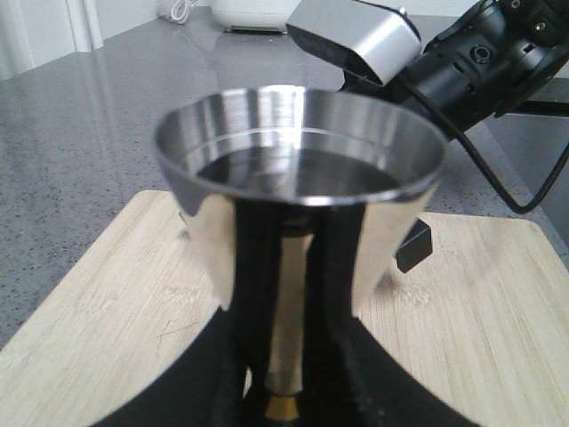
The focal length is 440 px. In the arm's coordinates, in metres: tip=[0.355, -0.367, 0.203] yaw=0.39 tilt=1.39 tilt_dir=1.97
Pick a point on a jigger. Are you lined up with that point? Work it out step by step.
Jigger: at (300, 186)
Spot straight below the gripper: (283, 320)
Offset right in the image ≈ 0.005 m
Offset up in the image ≈ 0.001 m
Image right, in the arm's axes = (cos(yaw), sin(yaw)) = (cos(0.39), sin(0.39)) = (0.925, 0.380)
Image up, in the arm's axes = (-sin(yaw), cos(yaw)) = (-0.380, 0.925)
Move = offset right · image right + offset up · image up = 0.005 · (0.925, 0.380) + 0.001 · (-0.380, 0.925) = (0.004, 0.003) m
Goal = tip + move = (0.355, -0.367) + (0.004, 0.003) = (0.359, -0.364) m
Length of the move = √(0.004² + 0.003²) = 0.005 m
Lined up (within 0.02 m)? 0.005 < 0.02, so yes
